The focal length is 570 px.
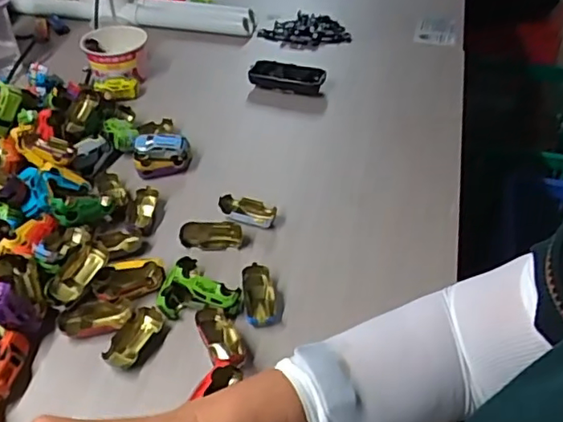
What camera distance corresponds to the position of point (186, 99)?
2.463ft

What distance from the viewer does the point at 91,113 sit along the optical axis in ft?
2.341

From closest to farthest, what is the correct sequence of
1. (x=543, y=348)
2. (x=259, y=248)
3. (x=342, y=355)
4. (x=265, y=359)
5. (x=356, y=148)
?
(x=543, y=348), (x=342, y=355), (x=265, y=359), (x=259, y=248), (x=356, y=148)

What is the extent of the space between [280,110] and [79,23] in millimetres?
471

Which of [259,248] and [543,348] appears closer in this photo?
[543,348]

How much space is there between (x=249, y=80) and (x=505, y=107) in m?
0.840

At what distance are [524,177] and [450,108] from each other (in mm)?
421

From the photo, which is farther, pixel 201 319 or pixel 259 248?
pixel 259 248

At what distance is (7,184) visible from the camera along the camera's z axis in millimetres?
555

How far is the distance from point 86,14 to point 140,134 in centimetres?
42.0

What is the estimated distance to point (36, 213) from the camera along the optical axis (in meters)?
0.568

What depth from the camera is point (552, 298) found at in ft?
1.064

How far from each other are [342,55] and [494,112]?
2.274 feet

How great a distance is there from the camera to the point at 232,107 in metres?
0.775

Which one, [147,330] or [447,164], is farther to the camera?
[447,164]

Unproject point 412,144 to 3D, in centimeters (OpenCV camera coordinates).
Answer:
(18.2, -9.2, 80.2)

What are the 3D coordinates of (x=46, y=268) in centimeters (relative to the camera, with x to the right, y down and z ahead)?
(-22.0, 5.4, 52.0)

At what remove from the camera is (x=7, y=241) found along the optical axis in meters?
0.516

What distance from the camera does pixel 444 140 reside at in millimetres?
807

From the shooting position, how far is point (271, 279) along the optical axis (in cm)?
54.9

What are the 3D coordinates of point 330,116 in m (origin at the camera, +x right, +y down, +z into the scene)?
(0.067, -0.130, 0.787)

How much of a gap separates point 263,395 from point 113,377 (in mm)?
186

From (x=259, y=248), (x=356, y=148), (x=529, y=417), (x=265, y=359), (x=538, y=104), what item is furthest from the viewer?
(x=538, y=104)
